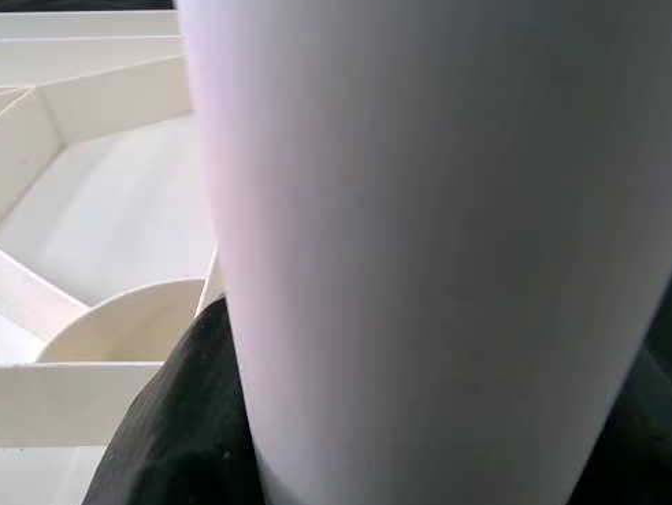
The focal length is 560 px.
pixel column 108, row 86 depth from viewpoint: 28 cm
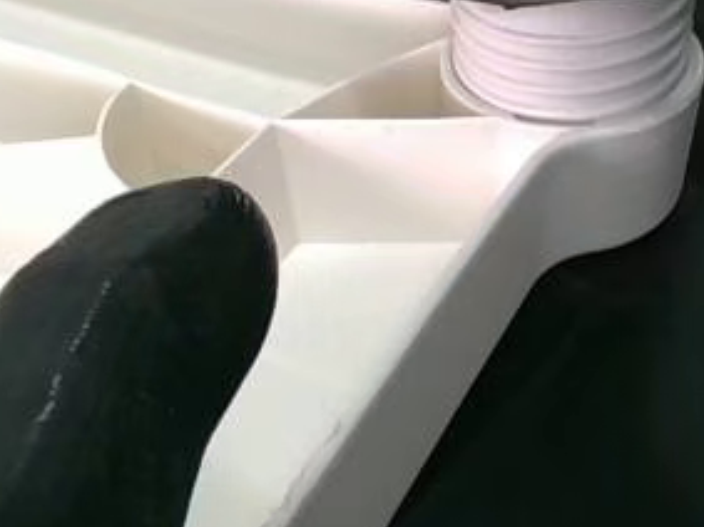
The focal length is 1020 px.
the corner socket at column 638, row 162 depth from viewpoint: 20 cm
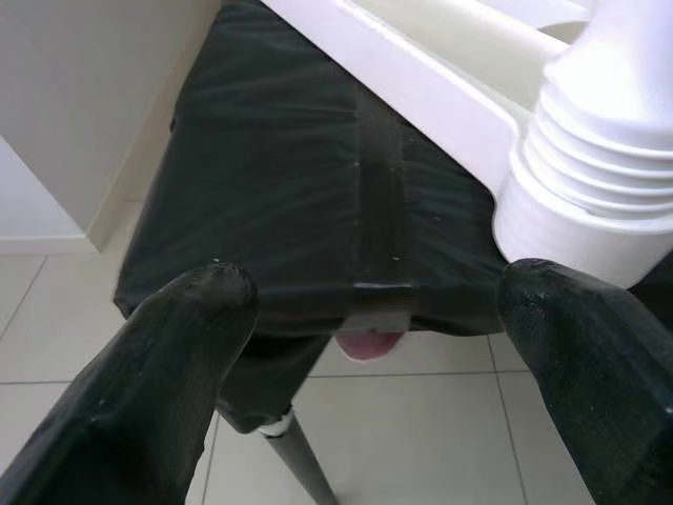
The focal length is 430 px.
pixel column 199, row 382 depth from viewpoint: 7 cm
